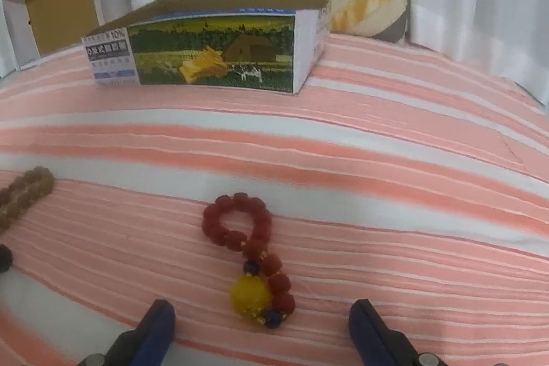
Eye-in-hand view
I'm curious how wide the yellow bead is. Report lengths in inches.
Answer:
0.7 inches, roughly.
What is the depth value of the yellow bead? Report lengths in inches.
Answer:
Somewhere near 4.5 inches.
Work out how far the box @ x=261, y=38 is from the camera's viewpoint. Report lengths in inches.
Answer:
It's roughly 8.5 inches from the lens.
